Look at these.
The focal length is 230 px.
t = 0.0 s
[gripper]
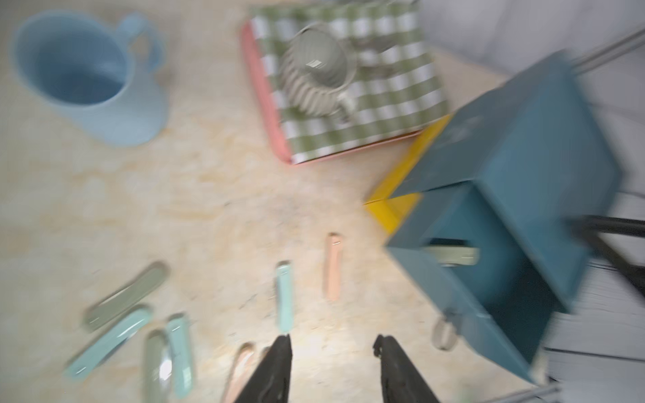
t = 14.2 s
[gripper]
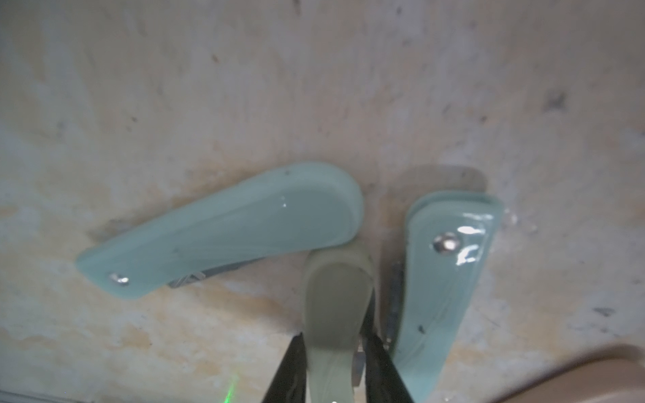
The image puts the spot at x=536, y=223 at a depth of 6 centimetres.
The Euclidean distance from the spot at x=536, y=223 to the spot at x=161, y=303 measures 14 centimetres.
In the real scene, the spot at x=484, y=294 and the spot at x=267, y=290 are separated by 8 centimetres, point to point.
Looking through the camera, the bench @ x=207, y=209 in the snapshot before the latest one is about 33 centimetres away.
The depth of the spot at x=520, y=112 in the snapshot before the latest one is 22 centimetres.
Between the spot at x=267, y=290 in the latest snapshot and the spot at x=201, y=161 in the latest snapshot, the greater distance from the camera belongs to the spot at x=267, y=290 in the latest snapshot.
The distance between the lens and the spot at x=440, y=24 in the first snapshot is 47 centimetres.
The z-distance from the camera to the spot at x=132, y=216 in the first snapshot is 30 centimetres.
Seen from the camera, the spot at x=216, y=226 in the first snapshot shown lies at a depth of 33 centimetres.
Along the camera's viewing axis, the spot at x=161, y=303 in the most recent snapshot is 10 centimetres out.
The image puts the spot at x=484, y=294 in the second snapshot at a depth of 7 centimetres.
